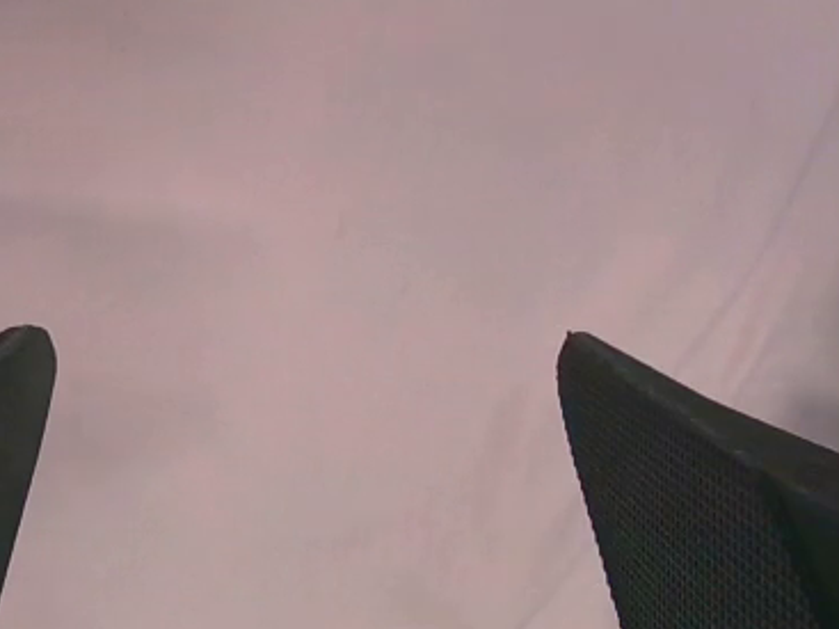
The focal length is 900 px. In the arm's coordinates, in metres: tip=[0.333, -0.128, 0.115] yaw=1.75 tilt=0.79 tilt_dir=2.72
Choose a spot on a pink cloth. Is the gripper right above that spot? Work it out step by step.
Pink cloth: at (302, 46)
Going straight down, the gripper lands at: (116, 230)
Error right in the image ≈ 0.053 m
Error up in the image ≈ 0.045 m
Image right, in the arm's axes = (cos(yaw), sin(yaw)) = (cos(1.75), sin(1.75)) = (-0.178, 0.984)
Image up, in the arm's axes = (-sin(yaw), cos(yaw)) = (-0.984, -0.178)
Move = error right × image right + error up × image up = 0.053 × (-0.178, 0.984) + 0.045 × (-0.984, -0.178) = (-0.054, 0.044) m
New position = tip + move = (0.333, -0.128) + (-0.054, 0.044) = (0.279, -0.084) m
Distance to move = √((-0.054)² + 0.044²) = 0.070 m
Lined up (within 0.02 m)? 0.070 ≥ 0.02, so no
